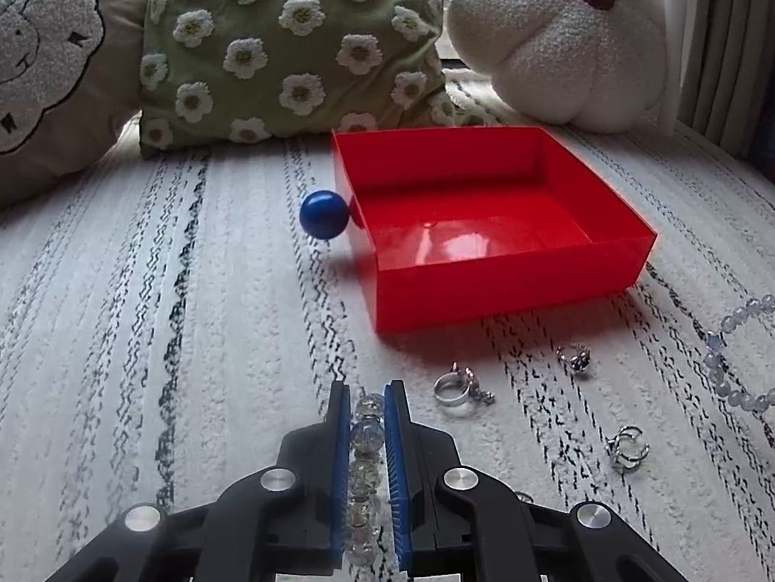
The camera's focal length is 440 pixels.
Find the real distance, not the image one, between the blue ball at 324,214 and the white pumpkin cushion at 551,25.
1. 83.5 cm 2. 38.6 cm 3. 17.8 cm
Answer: 2
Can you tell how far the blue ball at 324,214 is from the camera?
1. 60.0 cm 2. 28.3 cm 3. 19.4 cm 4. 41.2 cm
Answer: 2
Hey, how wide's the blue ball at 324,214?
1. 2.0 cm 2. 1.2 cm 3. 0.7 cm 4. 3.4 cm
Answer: 4
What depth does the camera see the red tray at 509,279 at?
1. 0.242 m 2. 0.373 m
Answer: 1
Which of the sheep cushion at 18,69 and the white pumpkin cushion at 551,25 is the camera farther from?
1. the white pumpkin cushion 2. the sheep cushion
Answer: 1
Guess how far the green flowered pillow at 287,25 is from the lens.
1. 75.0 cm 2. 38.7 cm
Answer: 2
